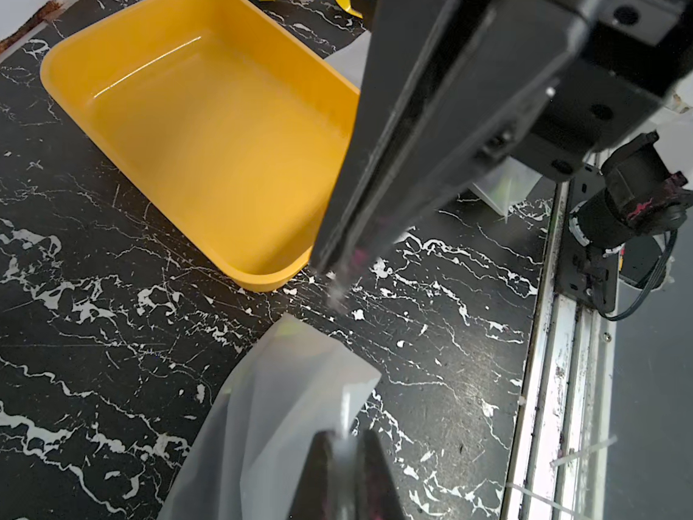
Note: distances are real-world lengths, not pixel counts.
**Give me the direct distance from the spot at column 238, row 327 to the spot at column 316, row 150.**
About 22 centimetres, straight-line.

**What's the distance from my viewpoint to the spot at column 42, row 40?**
Approximately 50 centimetres.

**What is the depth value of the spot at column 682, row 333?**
Maybe 49 centimetres.

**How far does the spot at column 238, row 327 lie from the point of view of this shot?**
Estimated at 41 centimetres.

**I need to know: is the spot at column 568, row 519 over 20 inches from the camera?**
no

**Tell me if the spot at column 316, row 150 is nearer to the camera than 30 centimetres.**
no

